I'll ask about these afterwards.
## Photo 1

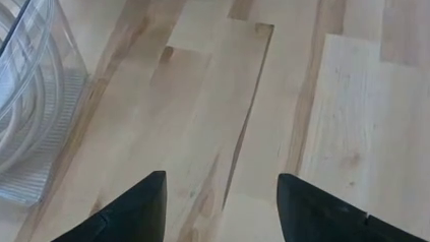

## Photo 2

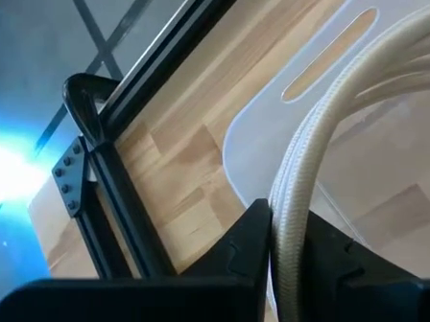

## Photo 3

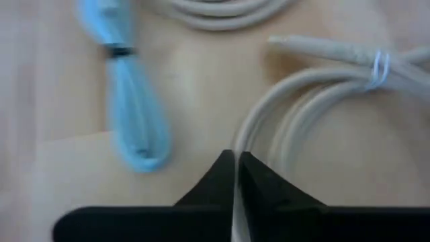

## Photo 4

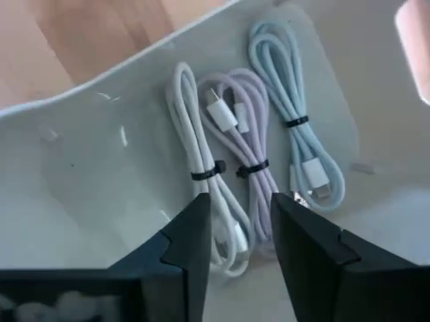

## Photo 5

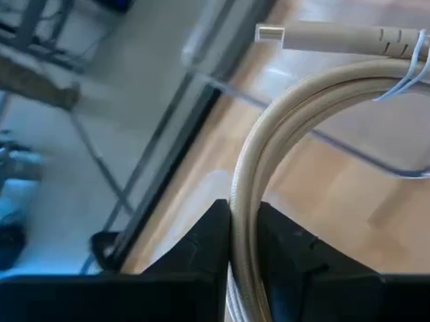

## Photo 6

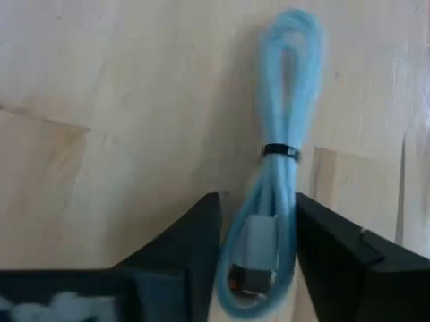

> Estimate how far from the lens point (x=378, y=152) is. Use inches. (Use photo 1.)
9.4
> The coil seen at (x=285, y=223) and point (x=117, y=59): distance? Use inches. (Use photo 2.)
68.8
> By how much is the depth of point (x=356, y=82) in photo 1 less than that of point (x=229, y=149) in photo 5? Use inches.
4.4
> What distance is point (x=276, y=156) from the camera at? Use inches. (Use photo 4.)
6.7
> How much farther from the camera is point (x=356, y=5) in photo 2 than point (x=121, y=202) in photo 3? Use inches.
3.7
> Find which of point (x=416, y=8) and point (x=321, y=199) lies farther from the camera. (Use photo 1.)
point (x=416, y=8)
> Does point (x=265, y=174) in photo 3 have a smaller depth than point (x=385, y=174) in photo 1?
yes
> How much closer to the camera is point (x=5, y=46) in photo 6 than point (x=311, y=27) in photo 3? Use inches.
1.3
